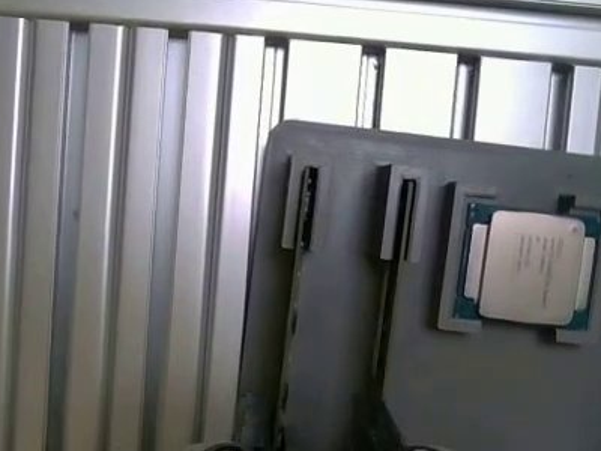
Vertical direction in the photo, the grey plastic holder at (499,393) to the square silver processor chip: up.
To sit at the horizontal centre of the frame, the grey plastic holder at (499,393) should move left.
